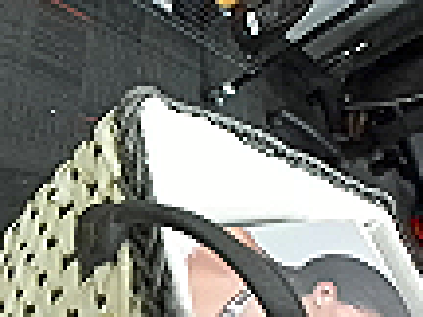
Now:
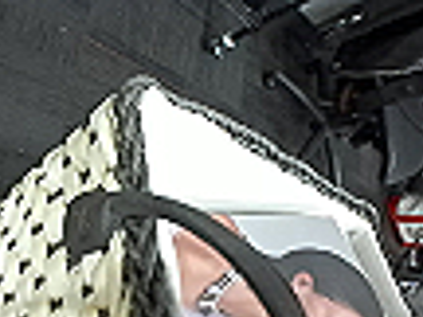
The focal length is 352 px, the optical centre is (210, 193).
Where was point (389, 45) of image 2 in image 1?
[403, 70]
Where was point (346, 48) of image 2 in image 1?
[355, 79]
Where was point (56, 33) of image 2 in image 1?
[47, 118]
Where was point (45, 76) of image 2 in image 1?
[40, 167]
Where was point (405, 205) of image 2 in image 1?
out of view
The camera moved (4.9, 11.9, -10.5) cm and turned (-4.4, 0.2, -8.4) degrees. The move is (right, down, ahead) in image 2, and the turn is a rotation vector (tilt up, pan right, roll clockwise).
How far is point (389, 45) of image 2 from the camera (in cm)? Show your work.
Match in image 1: (403, 70)
Lens distortion: small
Corrected for the turn = (403, 70) rotated by (4.4, -0.2, 8.4) degrees = (425, 70)
Shift in x = 425 - 389 = 36 px
Pixels from centre = 425 - 210 = 215 px
Depth = (focal length * move right - pixels from centre * move ahead) / shift = (352 * 4.9 - 215 * (-10.5)) / 36 = (1724.8 - (-2257.5)) / 36 = 3982.3 / 36 = 110.6 cm
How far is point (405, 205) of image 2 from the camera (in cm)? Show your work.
Match in image 1: out of view, so can't triangulate
Depth: about 217.2 cm
